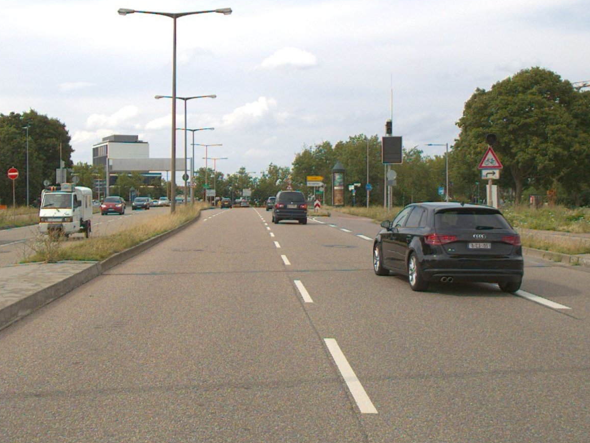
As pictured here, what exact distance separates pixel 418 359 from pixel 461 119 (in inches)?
2665

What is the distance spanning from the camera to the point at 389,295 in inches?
507

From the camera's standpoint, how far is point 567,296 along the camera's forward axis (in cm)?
1331

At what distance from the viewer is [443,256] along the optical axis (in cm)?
1268

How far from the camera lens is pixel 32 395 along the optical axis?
605 cm

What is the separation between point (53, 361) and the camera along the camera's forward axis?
23.8 ft

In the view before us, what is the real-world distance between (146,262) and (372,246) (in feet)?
32.3

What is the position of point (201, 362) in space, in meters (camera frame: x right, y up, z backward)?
(-0.85, -1.21, -7.43)

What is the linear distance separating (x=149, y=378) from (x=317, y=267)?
35.2 ft

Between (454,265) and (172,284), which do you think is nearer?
(454,265)

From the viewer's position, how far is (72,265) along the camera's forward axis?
14103 millimetres

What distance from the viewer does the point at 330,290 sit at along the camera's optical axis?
13307 mm

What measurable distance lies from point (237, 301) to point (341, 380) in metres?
5.04

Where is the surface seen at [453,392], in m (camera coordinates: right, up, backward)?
(1.25, -1.29, -6.70)

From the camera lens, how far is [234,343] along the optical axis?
8.66m

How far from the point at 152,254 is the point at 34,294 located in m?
9.90

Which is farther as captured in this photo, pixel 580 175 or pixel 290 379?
pixel 580 175

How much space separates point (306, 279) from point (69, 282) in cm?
461

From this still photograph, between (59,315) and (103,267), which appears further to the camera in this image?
(103,267)

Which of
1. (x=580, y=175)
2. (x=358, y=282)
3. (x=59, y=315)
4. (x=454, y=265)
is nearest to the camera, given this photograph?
(x=59, y=315)

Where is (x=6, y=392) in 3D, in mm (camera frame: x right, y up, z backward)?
(-2206, -1246, -6161)

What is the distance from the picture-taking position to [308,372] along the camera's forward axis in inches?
282

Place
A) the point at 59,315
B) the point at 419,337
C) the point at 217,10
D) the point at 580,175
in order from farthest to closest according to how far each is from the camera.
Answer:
the point at 580,175 → the point at 217,10 → the point at 59,315 → the point at 419,337
